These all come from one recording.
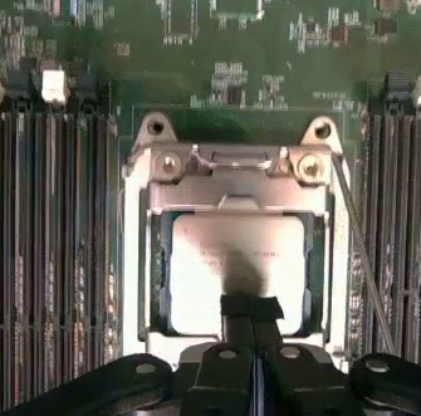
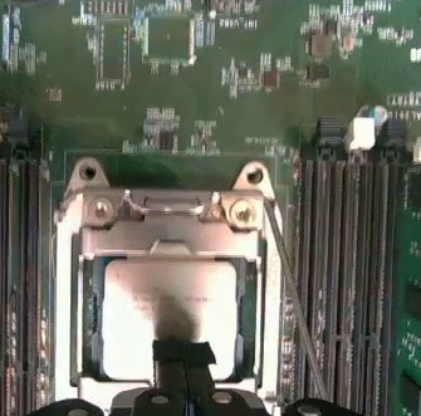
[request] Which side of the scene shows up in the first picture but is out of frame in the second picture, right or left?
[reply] Left.
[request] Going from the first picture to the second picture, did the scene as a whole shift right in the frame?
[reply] No.
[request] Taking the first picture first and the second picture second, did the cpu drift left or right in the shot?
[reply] Left.
